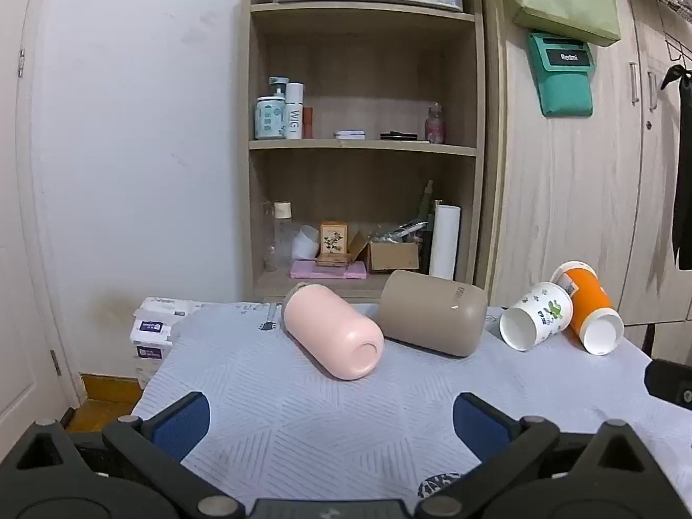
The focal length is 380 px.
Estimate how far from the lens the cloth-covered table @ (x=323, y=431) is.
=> 27.8 centimetres
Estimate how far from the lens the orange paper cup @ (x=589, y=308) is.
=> 38.9 centimetres
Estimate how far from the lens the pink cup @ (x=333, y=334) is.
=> 33.4 centimetres
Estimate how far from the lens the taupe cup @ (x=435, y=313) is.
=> 36.8 centimetres
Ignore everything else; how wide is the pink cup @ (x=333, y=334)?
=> 6.2 centimetres
